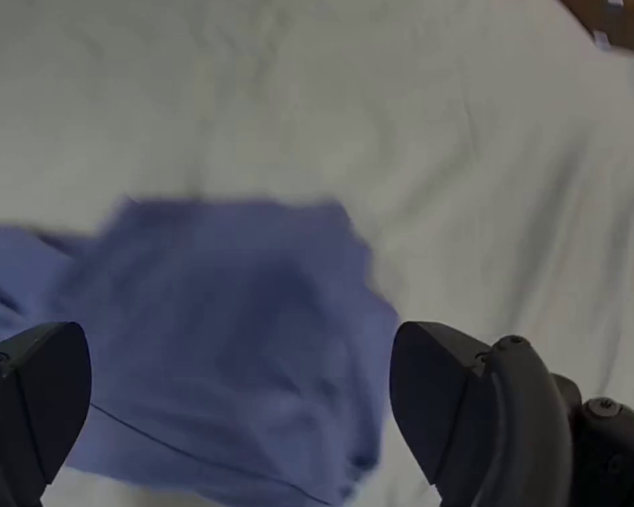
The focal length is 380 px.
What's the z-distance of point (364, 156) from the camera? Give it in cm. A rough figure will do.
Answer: 29
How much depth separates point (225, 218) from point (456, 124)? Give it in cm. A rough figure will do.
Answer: 6
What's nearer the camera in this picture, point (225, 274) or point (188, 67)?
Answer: point (225, 274)
